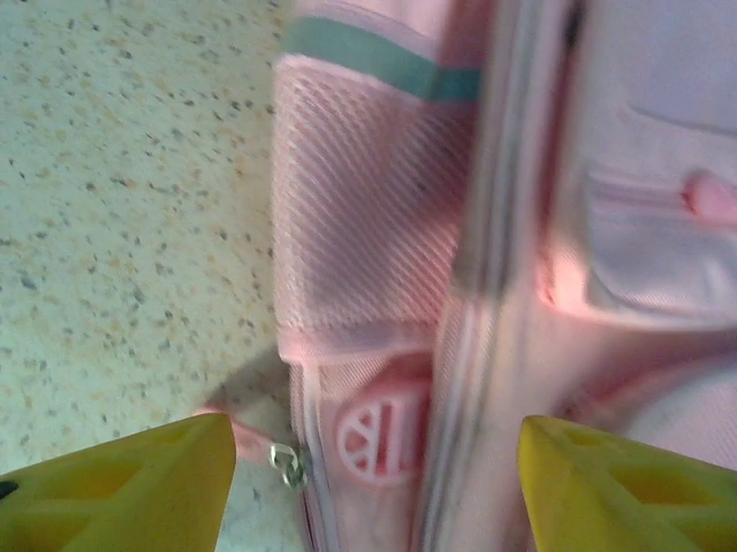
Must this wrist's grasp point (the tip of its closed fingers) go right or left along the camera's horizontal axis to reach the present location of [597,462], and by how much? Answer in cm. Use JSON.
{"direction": "right", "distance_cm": 3.4}

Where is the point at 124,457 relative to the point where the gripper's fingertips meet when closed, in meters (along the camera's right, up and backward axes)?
(-0.041, 0.005, 0.022)

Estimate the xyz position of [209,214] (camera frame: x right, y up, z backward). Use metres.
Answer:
(-0.052, 0.020, -0.147)

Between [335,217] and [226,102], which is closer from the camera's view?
[335,217]

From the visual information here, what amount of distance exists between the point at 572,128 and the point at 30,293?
0.523 ft

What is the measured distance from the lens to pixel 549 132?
4.86 inches

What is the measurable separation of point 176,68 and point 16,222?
6.5cm

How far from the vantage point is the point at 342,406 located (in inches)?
5.41

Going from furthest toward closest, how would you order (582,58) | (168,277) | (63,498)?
(168,277) > (582,58) > (63,498)

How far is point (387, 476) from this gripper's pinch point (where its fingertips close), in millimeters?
61

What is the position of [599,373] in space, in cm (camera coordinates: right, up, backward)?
(7.3, -3.1, -14.0)

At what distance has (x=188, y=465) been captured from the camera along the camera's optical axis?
74 millimetres

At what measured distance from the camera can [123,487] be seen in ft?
0.218

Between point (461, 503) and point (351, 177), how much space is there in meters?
0.105

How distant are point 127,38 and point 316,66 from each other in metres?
0.064

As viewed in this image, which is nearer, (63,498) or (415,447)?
(63,498)

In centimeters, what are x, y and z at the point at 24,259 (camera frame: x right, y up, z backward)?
(-9.7, 0.5, -12.5)

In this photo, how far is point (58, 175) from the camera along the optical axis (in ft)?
0.418

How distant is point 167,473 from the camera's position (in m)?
0.067

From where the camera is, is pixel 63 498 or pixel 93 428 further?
pixel 93 428

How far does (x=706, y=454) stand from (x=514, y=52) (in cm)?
13.8

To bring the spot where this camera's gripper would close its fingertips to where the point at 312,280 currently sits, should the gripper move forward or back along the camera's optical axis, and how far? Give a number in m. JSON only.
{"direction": "forward", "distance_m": 0.032}

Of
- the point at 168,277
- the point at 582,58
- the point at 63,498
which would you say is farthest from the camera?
the point at 168,277

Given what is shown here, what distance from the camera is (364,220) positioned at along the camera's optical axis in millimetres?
130

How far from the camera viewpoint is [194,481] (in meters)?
0.076

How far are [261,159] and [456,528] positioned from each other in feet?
0.450

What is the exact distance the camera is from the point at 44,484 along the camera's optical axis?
64 millimetres
